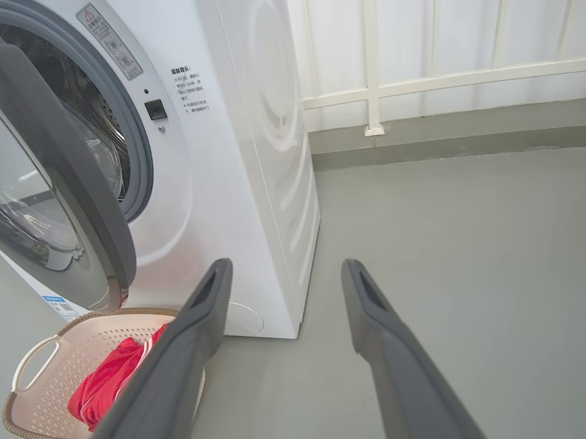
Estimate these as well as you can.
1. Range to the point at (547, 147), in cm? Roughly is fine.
Approximately 89 cm.
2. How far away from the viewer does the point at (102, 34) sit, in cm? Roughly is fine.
Depth: 29 cm.
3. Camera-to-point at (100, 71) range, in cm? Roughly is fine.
The camera is 31 cm from the point at (100, 71).
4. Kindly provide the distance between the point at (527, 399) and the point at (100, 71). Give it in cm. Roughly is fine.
Somewhere around 67 cm.
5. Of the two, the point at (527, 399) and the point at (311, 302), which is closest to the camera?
The point at (527, 399) is the nearer one.
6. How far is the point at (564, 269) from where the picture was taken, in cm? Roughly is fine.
Estimated at 55 cm.
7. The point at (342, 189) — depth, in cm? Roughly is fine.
About 93 cm from the camera.
